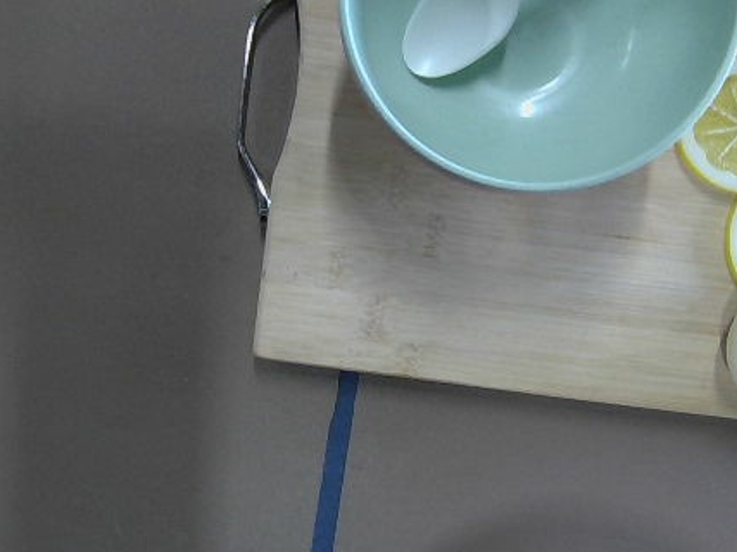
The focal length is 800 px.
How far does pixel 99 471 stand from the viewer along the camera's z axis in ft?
1.164

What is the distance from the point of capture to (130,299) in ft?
1.152

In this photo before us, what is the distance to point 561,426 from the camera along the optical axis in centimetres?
35.8

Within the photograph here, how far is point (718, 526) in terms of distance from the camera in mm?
363

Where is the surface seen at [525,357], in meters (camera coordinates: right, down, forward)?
(0.069, 0.036, 0.350)

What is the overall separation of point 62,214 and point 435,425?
0.621ft

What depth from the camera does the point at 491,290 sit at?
0.347 metres

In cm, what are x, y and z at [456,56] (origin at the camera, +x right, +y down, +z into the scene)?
(3.4, -8.6, 31.3)

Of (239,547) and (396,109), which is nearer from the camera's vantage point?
(396,109)

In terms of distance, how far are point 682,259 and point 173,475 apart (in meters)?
0.244

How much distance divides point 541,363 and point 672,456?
0.075 m

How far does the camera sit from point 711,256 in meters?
0.350

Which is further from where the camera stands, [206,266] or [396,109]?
[206,266]

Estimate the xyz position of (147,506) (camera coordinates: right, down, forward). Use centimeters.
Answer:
(-9.9, 10.4, 35.6)

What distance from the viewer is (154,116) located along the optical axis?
1.139 ft

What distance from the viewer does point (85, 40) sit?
1.131 ft

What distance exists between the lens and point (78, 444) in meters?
0.354

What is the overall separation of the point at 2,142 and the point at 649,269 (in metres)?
0.287

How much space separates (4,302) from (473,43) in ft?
0.752

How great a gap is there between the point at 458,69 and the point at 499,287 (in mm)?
94

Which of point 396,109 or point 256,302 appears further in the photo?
point 256,302
